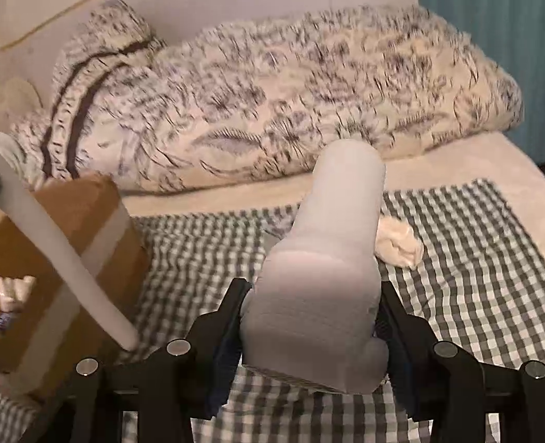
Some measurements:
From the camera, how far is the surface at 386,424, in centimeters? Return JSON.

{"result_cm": 22.5}

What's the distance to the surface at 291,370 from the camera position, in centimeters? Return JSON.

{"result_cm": 8.9}

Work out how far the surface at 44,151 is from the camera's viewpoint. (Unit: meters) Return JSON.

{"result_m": 0.586}

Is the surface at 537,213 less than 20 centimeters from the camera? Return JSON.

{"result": false}

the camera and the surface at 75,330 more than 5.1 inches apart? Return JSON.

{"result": true}

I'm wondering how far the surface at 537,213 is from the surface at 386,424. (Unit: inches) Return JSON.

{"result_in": 14.7}

